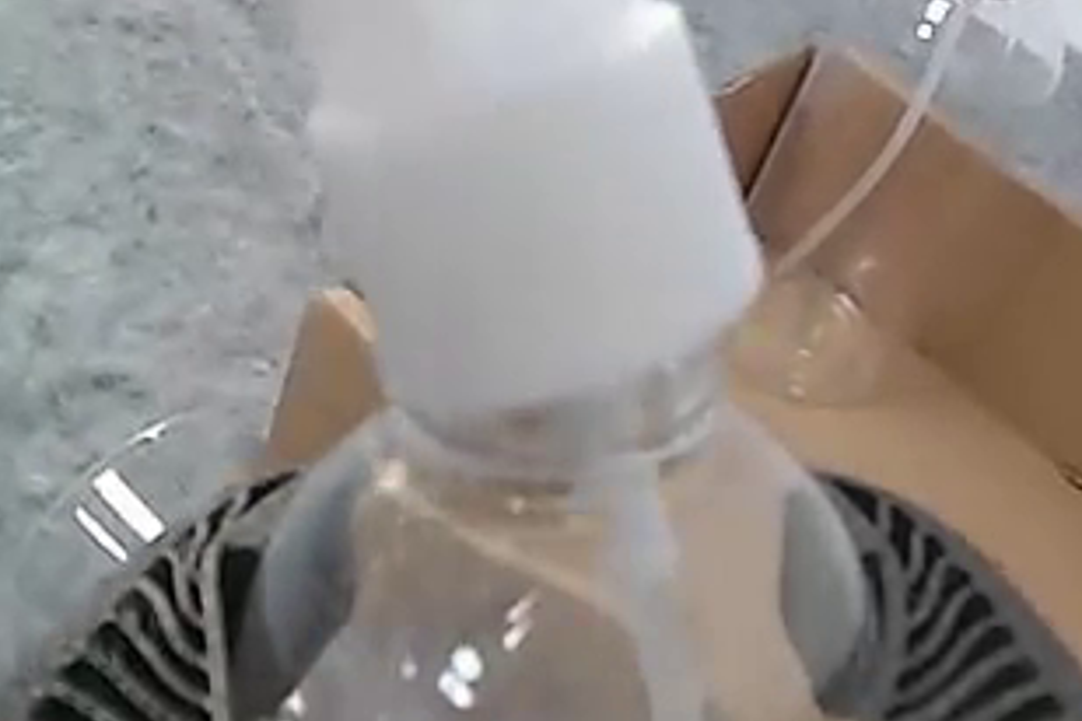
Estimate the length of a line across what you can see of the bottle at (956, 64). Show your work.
Physical span ≈ 3.9 cm
Edge pixels: (854, 5), (1029, 106)
Span in the image = sqrt((1029 - 854)^2 + (106 - 5)^2) = 202 px
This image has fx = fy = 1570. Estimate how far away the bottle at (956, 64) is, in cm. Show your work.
Distance from the camera = focal length * physical span / span in the image = 1570 * 3.9 / 202 = 30.3 cm
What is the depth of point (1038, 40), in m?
0.30
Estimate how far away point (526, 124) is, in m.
0.08
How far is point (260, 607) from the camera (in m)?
0.10
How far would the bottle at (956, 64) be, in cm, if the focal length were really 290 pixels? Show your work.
Distance from the camera = focal length * physical span / span in the image = 290 * 3.9 / 202 = 5.6 cm
